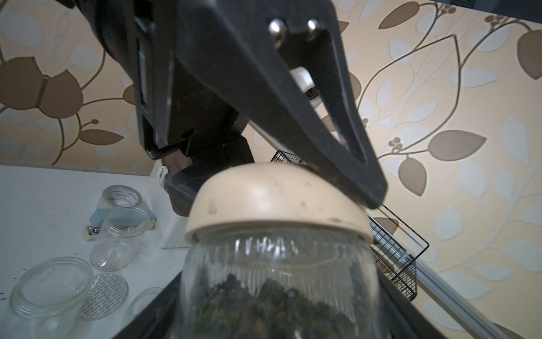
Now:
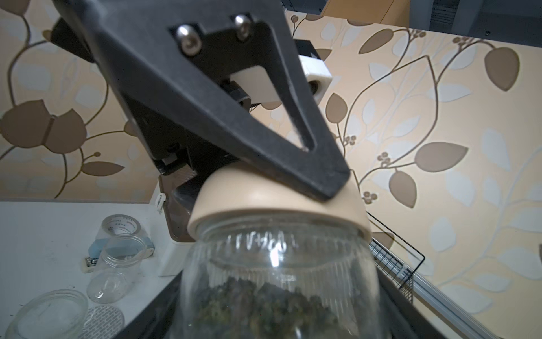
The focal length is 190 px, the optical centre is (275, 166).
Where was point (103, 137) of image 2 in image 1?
[101, 103]
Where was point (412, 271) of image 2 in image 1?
[414, 257]
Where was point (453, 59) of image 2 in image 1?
[483, 40]
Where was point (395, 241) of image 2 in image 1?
[399, 228]
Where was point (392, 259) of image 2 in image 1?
[396, 245]
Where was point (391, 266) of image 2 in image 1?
[393, 251]
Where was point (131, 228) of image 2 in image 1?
[132, 199]
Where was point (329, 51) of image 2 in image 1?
[346, 24]
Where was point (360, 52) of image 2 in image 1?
[380, 26]
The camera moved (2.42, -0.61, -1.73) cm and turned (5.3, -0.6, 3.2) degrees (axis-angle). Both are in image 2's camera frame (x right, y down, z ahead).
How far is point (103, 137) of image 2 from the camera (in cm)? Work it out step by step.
In image 1: (101, 103)
Lens distortion: small
With the camera's turn undone = (101, 103) rotated by (-5.3, 0.6, -3.2) degrees = (106, 132)
Parallax in y = 132 − 137 = -5 px, too small to triangulate
Depth by eye ≈ 65.0 cm
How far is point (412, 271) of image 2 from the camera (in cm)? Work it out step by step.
In image 1: (414, 257)
Lens distortion: small, but non-square pixels can throw off triangulation
Depth by eye ≈ 43.1 cm
